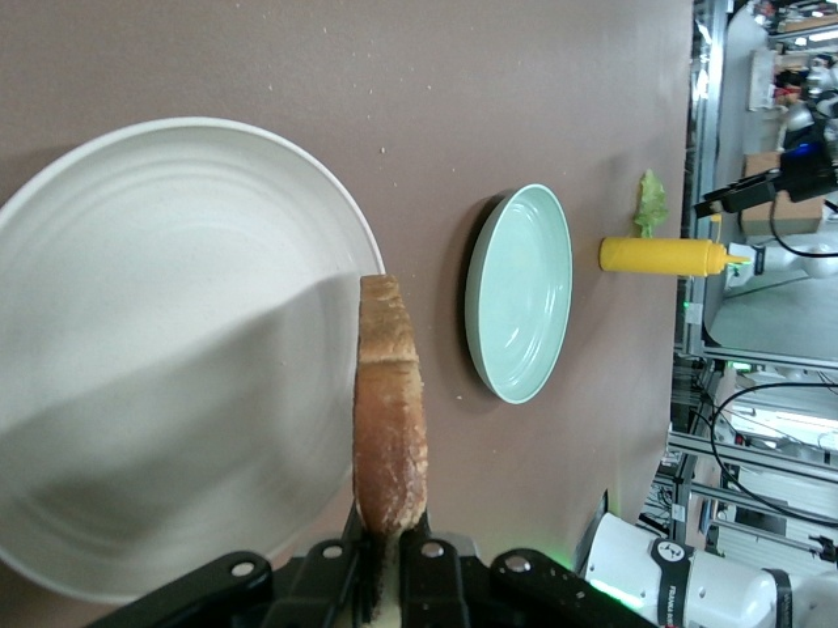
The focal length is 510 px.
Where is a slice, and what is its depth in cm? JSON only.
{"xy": [389, 419], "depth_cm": 12.5}
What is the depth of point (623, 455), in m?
0.976
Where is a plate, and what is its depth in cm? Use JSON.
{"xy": [159, 329], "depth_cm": 19.6}
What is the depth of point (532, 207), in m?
0.468
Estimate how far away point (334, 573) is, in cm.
10.8
